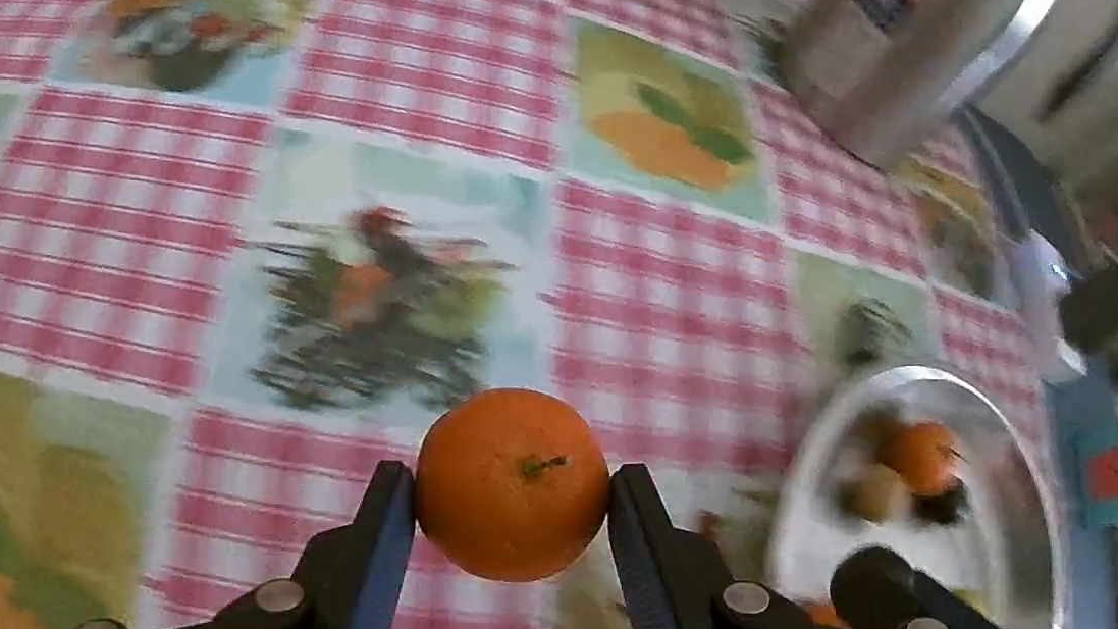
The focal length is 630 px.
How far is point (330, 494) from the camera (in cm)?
18.7
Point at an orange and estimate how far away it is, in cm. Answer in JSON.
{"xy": [513, 467], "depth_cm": 10.9}
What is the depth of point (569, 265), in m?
0.248
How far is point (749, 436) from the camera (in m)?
0.239
